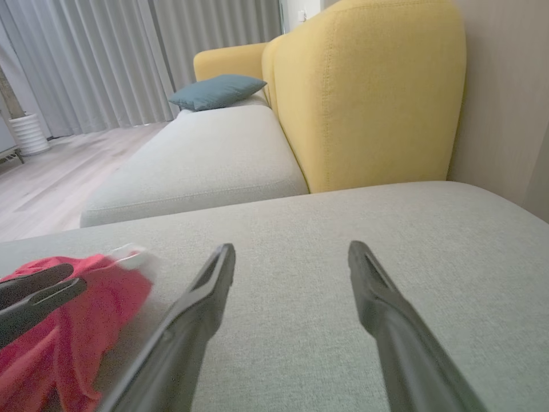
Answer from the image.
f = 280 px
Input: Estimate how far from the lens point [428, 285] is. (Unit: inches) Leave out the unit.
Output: 10.7
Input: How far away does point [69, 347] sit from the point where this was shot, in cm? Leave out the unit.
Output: 20.1
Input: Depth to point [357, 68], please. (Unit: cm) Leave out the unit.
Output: 51.9
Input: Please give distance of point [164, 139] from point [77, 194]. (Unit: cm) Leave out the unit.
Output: 109.1
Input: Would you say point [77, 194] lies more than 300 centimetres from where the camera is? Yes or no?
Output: No
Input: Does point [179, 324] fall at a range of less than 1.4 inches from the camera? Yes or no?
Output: No
